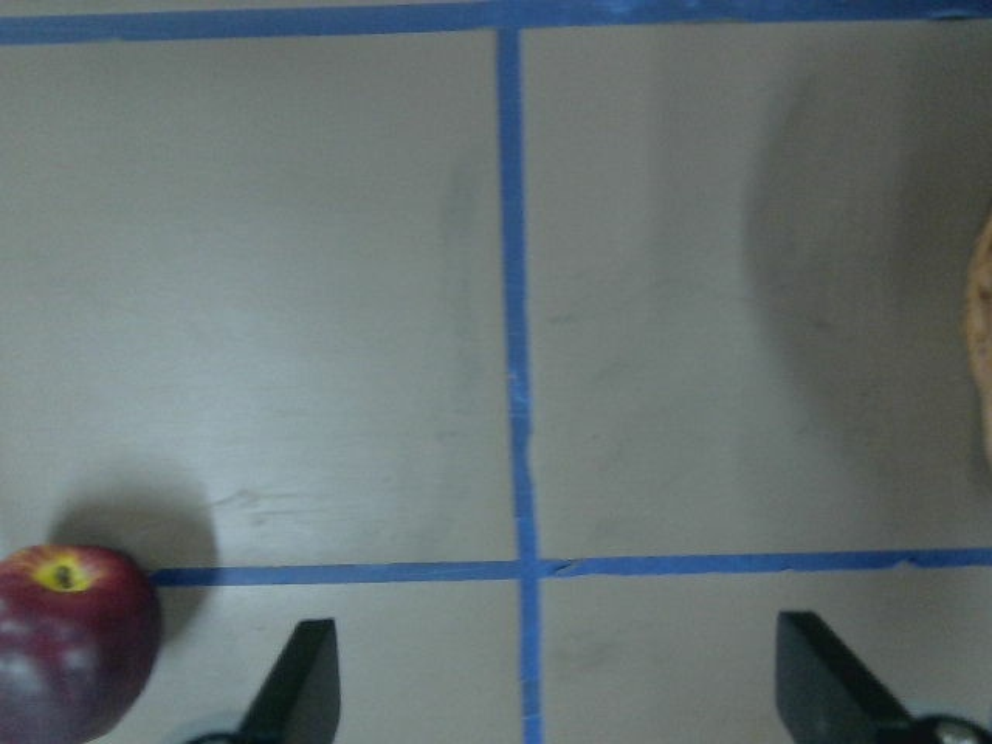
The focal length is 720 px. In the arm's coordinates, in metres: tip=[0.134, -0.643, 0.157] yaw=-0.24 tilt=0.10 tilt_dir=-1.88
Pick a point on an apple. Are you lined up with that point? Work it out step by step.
Apple: at (81, 616)
Spot straight below the gripper: (529, 425)
Error right in the picture ≈ -0.188 m
Error up in the picture ≈ -0.068 m
Picture right, in the arm's axes = (cos(yaw), sin(yaw)) = (cos(-0.24), sin(-0.24)) = (0.971, -0.238)
Picture up, in the arm's axes = (-sin(yaw), cos(yaw)) = (0.238, 0.971)
Move = error right × picture right + error up × picture up = -0.188 × (0.971, -0.238) + (-0.068) × (0.238, 0.971) = (-0.199, -0.021) m
Goal = tip + move = (0.134, -0.643) + (-0.199, -0.021) = (-0.065, -0.664) m
Length of the move = √((-0.199)² + (-0.021)²) = 0.200 m
Lined up (within 0.02 m)? 0.200 ≥ 0.02, so no
